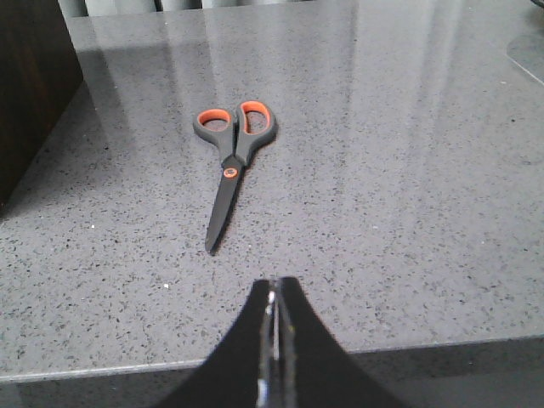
Quick one: depth of the scissors at (229,161)? Round it.

approx. 0.35m

The spot at pixel (310,313) or the spot at pixel (181,126): which one is nearer the camera?

the spot at pixel (310,313)

Distance, the scissors at (229,161) to the spot at pixel (458,262)? Round it.

approx. 0.19m

Camera-to-spot at pixel (458,262) range? Round it.

approx. 0.26m

Judging from the image, how far is the spot at pixel (74,195) from the spot at pixel (172,382)? Round it.

approx. 0.18m

Distance of the spot at pixel (172,382) from the lens? Round it.

approx. 0.23m

